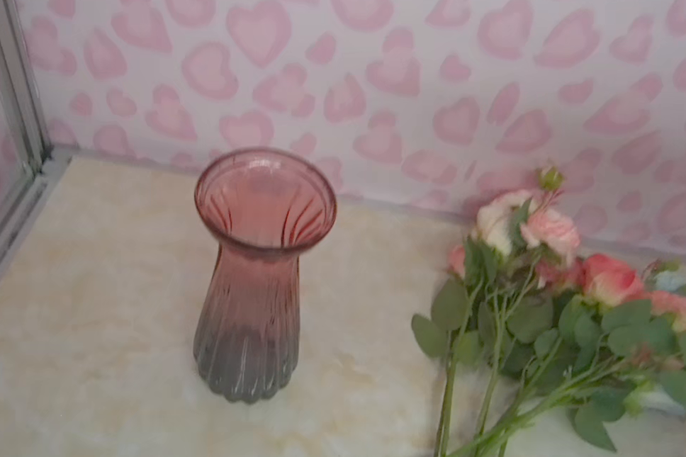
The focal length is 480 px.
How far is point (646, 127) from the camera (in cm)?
57.4
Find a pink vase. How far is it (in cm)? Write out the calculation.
Pixel: (253, 341)
Edges: (263, 398), (266, 149)
Size in pixels = √((266 − 263)² + (398 − 149)²) = 249 px
Physical size ≈ 21.7 cm
Distance = focal length × physical size / size in pixels = 480 × 21.7 / 249 = 41.8 cm
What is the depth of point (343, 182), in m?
0.678
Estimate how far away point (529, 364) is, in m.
0.491
